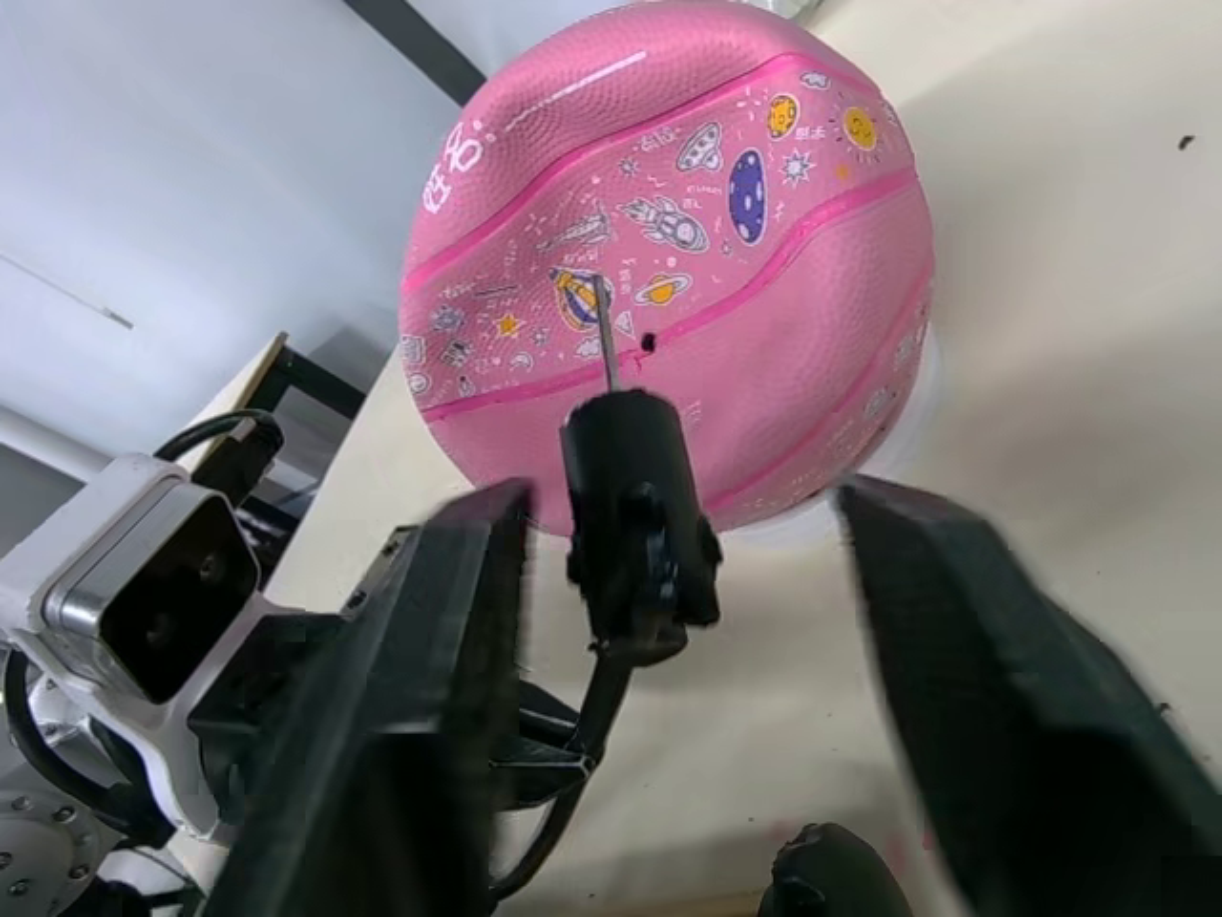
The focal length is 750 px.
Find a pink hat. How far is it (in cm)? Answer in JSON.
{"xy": [690, 157], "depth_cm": 20.8}
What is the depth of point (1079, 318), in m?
0.214
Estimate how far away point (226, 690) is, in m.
0.185
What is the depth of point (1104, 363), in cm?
20.0
